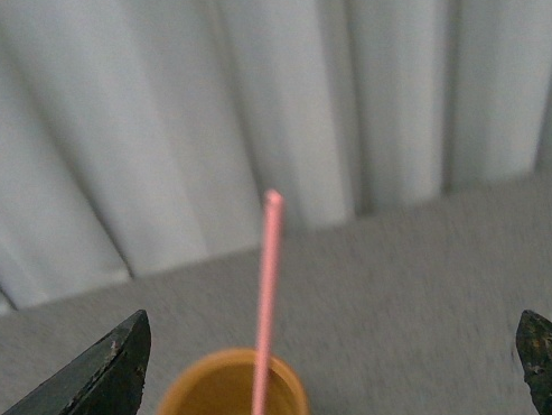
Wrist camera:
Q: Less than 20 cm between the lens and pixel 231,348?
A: no
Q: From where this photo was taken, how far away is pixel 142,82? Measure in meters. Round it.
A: ~0.41 m
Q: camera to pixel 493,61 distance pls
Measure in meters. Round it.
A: ~0.49 m
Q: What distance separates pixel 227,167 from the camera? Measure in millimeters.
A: ~487 mm
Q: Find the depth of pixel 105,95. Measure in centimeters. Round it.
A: ~42 cm
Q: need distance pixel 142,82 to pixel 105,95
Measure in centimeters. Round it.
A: ~4 cm
